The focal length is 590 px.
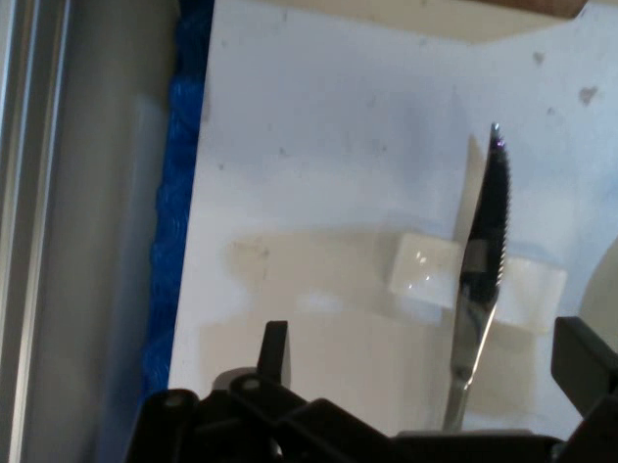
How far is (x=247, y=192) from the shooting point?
31.0 cm

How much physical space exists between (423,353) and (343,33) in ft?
0.536

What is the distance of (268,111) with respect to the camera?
30.6cm

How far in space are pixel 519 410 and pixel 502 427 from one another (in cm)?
1.1

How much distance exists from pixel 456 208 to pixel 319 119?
0.081 metres

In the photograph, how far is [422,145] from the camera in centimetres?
28.8

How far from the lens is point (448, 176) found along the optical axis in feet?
0.937

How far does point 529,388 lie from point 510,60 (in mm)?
154

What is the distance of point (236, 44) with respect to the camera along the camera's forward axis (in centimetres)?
31.0

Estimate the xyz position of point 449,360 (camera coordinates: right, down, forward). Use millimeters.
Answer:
(68, 63, 289)

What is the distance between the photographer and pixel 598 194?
0.270 metres

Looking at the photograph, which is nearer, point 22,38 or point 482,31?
point 482,31

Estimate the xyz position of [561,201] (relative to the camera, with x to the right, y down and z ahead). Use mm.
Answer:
(116, -14, 274)

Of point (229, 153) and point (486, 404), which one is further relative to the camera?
point (229, 153)

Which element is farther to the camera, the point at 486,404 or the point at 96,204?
the point at 96,204

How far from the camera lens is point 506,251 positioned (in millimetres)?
280

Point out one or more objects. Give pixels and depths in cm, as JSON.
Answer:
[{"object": "serrated knife", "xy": [483, 262], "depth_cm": 26.7}]

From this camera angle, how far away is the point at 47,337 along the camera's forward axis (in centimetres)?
43.2
